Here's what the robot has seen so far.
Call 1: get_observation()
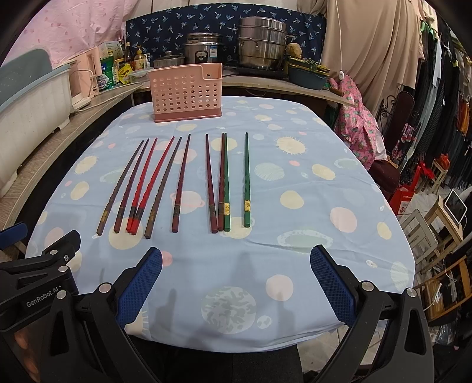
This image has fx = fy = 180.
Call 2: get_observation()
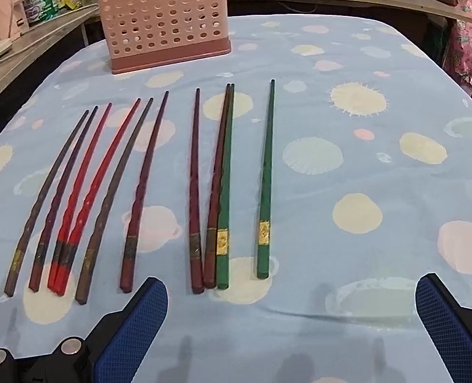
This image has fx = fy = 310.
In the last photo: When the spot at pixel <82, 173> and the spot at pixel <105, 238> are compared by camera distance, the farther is the spot at pixel <82, 173>.
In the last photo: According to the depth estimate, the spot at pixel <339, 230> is 194mm from the camera.
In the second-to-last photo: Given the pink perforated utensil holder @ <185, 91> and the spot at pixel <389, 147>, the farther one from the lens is the spot at pixel <389, 147>.
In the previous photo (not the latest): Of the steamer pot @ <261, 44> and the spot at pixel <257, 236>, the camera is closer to the spot at pixel <257, 236>.
